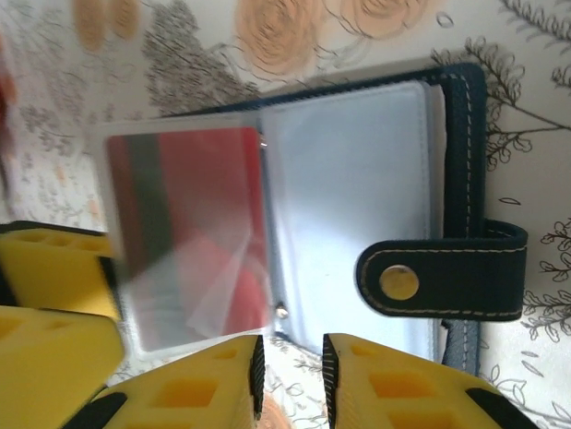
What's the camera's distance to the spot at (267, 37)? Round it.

5 inches

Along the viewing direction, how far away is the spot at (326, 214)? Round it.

5 inches

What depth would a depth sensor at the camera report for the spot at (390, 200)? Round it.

4 inches

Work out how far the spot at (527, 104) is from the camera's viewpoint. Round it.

3 inches

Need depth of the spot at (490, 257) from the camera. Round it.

3 inches

